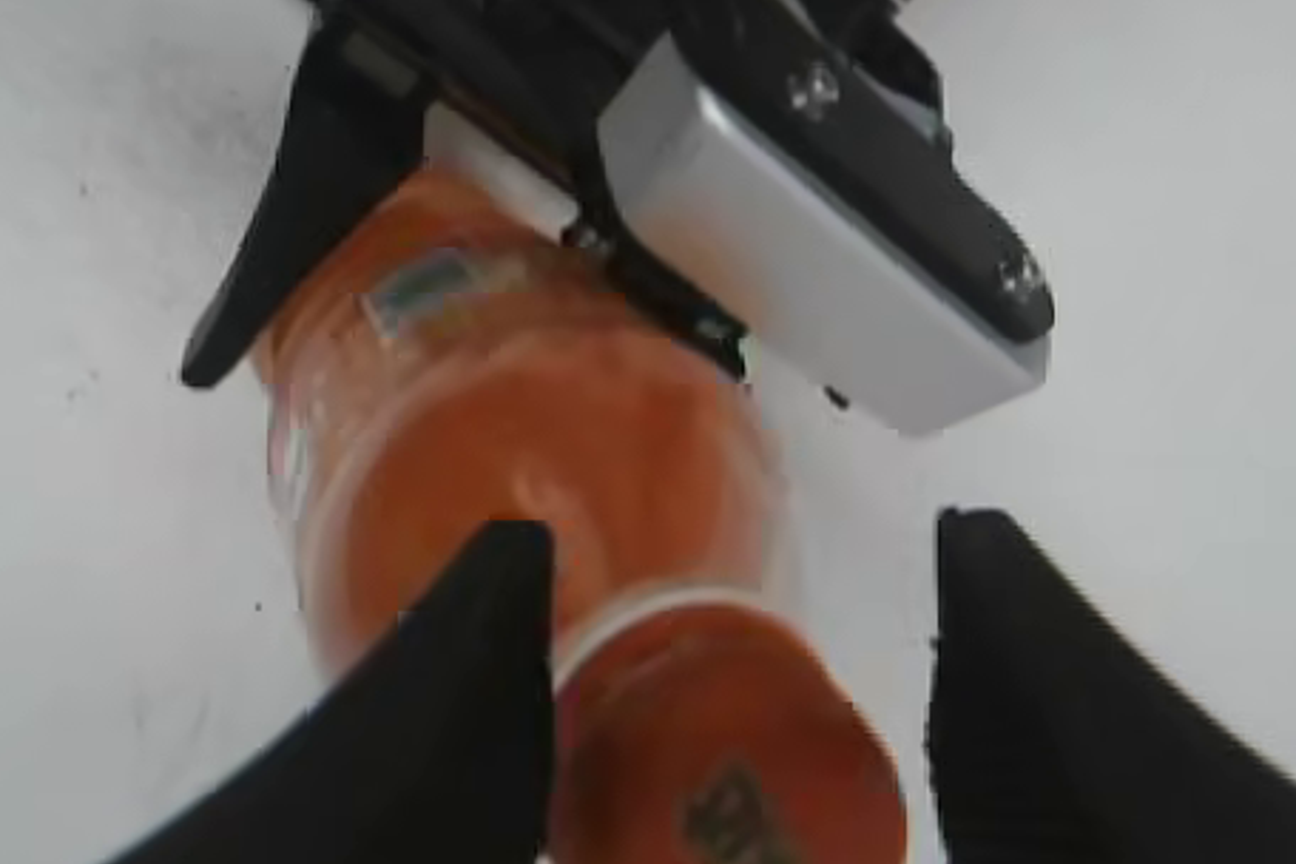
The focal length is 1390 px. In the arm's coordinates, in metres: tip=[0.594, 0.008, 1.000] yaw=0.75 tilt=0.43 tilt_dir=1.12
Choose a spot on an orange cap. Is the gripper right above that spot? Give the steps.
Orange cap: at (726, 802)
Spot straight below the gripper: (754, 625)
Error right in the image ≈ -0.008 m
Error up in the image ≈ -0.007 m
Image right, in the arm's axes = (cos(yaw), sin(yaw)) = (cos(0.75), sin(0.75)) = (0.732, 0.682)
Image up, in the arm's axes = (-sin(yaw), cos(yaw)) = (-0.682, 0.732)
Move = error right * image right + error up * image up = -0.008 * (0.732, 0.682) + (-0.007) * (-0.682, 0.732) = (-0.001, -0.011) m
Goal = tip + move = (0.594, 0.008) + (-0.001, -0.011) = (0.593, -0.003) m
Distance to move = sqrt((-0.001)^2 + (-0.011)^2) = 0.011 m
Lined up (within 0.02 m)? 0.011 < 0.02, so yes
